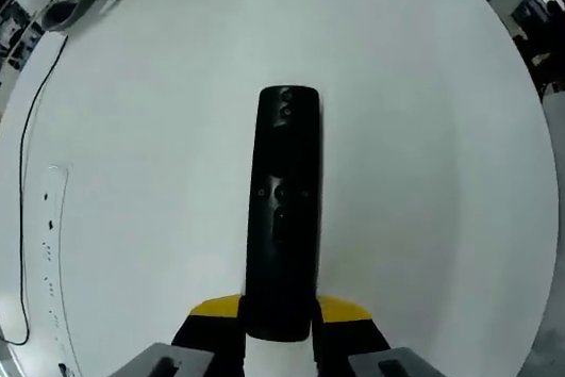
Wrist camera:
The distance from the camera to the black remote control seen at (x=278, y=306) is 10 cm.
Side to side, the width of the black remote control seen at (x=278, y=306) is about 4 cm.
